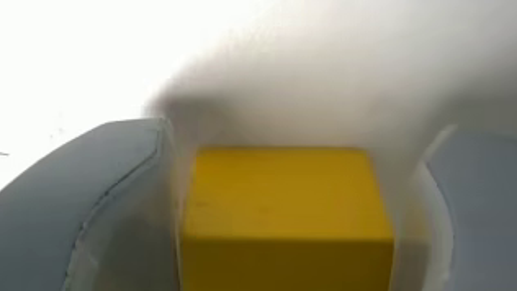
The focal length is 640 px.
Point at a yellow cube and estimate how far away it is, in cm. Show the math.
Location: (288, 228)
Edges: (182, 263), (392, 254)
Size in the image = sqrt((392 - 182)^2 + (263 - 254)^2) = 210 px
Real size: about 3.8 cm
Distance from the camera = focal length * real size / size in the image = 640 * 3.8 / 210 = 11.6 cm
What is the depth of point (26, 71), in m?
0.152
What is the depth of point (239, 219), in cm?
12.4
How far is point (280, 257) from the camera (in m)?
0.119
